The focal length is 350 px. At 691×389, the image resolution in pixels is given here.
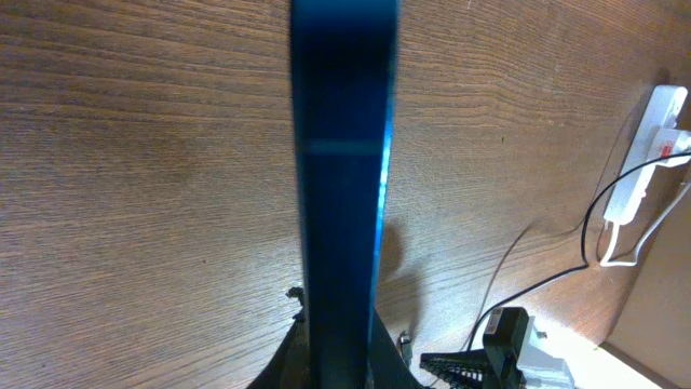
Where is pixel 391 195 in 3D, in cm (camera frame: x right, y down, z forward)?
(3.4, 0.0, 26.4)

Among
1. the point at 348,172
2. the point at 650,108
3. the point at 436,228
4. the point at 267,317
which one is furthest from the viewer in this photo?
the point at 650,108

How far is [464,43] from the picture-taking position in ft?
0.836

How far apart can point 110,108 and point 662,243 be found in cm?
107.1

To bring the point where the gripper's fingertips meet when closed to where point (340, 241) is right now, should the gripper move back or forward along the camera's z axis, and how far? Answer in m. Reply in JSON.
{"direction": "back", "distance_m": 0.046}

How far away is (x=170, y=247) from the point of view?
0.183 meters

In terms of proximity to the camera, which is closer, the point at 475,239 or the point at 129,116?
the point at 129,116

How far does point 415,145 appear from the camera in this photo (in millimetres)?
261

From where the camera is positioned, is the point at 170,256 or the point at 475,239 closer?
the point at 170,256

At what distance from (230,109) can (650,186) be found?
0.784 meters

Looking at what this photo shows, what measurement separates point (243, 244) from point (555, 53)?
326 millimetres

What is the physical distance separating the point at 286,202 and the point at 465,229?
0.197m

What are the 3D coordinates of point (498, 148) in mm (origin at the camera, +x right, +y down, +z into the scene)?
(141, -43, 324)

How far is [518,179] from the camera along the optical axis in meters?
0.363

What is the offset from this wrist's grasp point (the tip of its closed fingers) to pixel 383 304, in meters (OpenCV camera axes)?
(0.034, 0.061, 0.209)

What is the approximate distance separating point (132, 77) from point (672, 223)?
1056 millimetres

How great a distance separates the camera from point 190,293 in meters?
0.199

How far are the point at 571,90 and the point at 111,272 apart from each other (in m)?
0.429

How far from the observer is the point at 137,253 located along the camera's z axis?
175 mm

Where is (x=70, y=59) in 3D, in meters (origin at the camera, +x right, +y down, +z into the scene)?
(-0.109, -0.053, 0.137)

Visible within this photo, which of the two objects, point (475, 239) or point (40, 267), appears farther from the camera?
point (475, 239)

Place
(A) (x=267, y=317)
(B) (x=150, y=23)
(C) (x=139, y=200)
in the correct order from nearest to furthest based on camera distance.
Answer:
(B) (x=150, y=23) < (C) (x=139, y=200) < (A) (x=267, y=317)

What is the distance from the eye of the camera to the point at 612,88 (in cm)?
41.8

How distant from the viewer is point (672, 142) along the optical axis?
470mm

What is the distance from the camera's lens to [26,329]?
0.521ft

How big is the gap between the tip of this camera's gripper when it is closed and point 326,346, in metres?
0.034

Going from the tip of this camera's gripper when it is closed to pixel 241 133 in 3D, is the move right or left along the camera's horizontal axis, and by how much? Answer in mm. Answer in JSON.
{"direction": "left", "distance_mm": 54}
